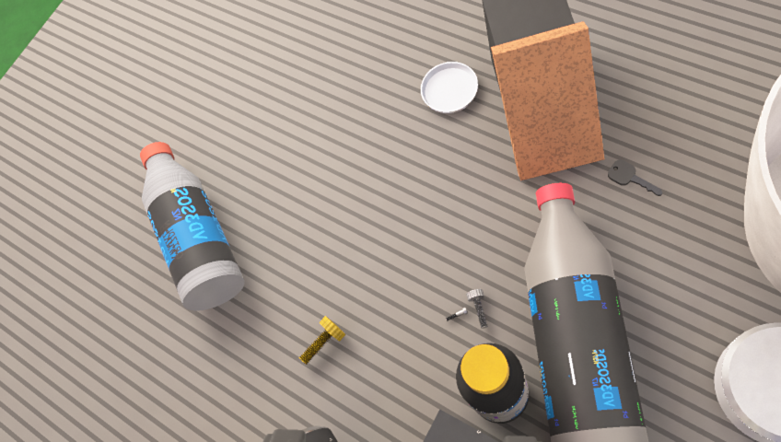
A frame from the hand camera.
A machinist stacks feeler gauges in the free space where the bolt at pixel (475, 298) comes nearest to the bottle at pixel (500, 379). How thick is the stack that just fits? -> 0.030 m.
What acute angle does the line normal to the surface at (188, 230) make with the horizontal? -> 72 degrees.
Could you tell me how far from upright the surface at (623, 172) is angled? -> 90 degrees.
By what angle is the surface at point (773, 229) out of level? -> 84 degrees.
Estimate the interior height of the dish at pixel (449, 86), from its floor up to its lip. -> 0.006 m.
